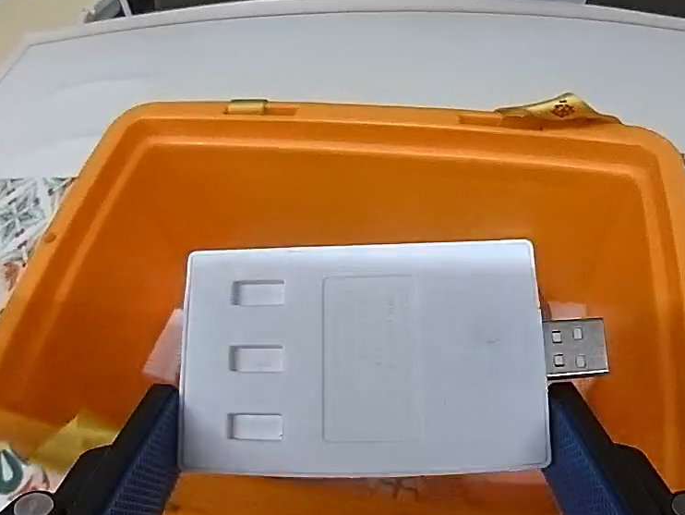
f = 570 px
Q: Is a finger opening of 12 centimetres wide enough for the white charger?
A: Yes
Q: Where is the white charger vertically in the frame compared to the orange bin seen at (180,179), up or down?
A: down
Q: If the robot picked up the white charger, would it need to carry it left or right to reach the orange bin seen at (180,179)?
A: left
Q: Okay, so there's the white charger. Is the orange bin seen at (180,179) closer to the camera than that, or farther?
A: farther
